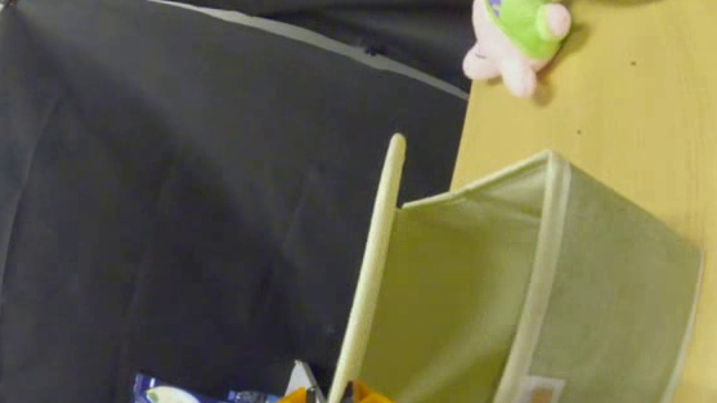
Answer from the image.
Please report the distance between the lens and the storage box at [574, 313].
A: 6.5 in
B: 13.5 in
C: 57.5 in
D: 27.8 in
A
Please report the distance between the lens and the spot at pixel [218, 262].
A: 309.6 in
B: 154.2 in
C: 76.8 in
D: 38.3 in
D
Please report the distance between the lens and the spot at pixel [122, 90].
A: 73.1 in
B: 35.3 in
B
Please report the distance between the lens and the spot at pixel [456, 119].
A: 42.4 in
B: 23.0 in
A
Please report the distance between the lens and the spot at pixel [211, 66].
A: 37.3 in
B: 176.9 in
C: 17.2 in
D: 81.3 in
A
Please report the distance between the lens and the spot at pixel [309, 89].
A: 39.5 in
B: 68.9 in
A
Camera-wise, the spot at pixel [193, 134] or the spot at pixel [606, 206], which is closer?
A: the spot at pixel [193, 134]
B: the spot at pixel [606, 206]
B
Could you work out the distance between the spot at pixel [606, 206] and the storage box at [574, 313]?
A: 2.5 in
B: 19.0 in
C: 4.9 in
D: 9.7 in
A
